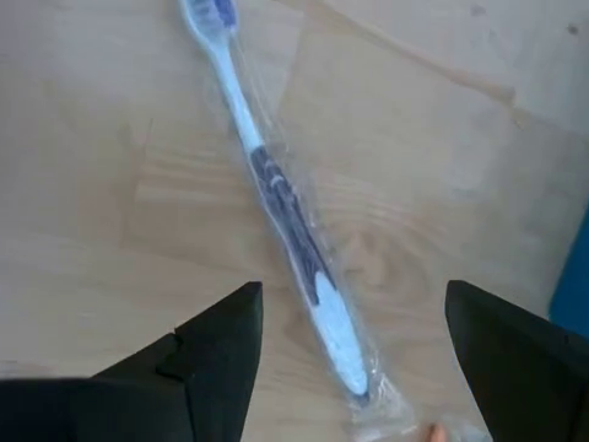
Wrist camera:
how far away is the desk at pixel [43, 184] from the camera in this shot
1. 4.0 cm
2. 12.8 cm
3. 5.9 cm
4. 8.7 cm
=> 2
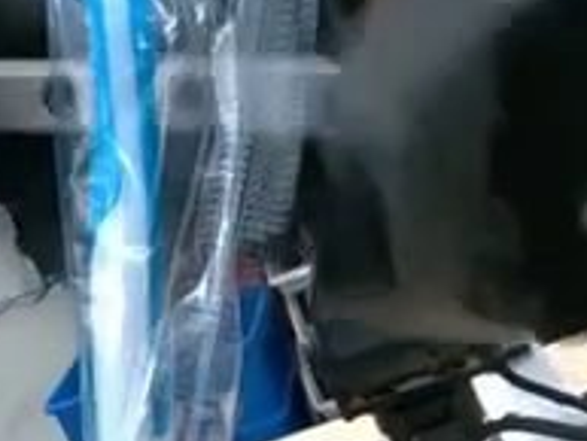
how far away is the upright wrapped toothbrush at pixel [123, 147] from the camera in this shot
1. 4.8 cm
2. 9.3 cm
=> 2
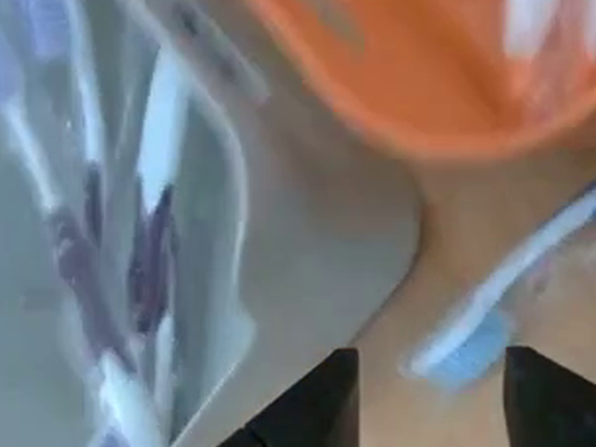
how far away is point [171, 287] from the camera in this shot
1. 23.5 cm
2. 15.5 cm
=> 1
